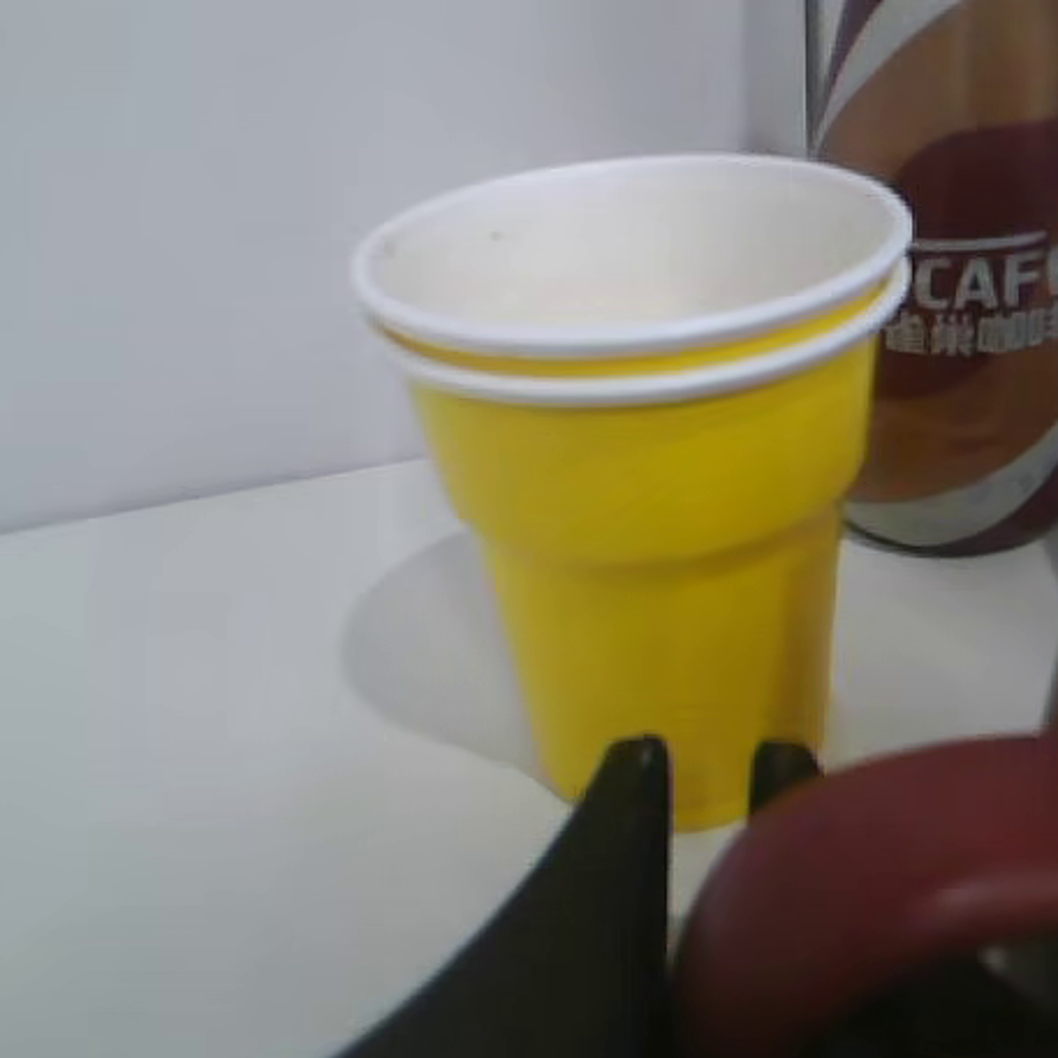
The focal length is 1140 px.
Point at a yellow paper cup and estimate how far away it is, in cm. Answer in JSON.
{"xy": [630, 346], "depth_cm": 11.8}
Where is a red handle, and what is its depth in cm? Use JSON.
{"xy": [945, 850], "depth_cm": 6.7}
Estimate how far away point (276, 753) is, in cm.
18.9
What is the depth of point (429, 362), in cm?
12.7
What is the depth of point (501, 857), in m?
0.17
